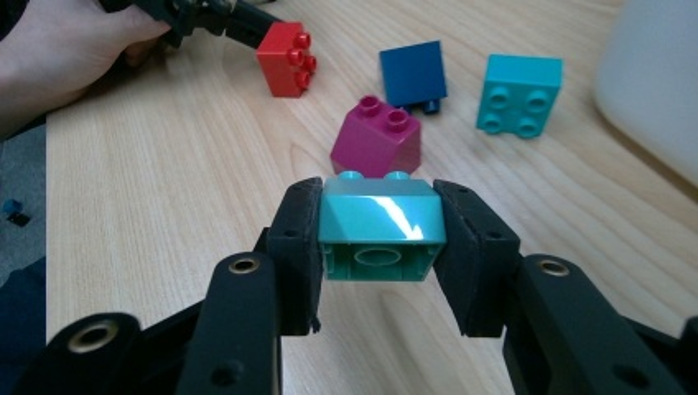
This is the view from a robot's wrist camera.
The dark blue brick seen at x=414, y=74 has a width of 3 cm.
distance from the teal brick seen at x=381, y=231 to the dark blue brick seen at x=414, y=74 is roughly 12 cm
Seen from the camera, the magenta brick seen at x=379, y=135 lies at a depth of 16 cm.
The z-distance from the camera to the teal brick seen at x=381, y=231 is 9 cm.
From where the picture was taken, the dark blue brick seen at x=414, y=74 is about 18 cm away.
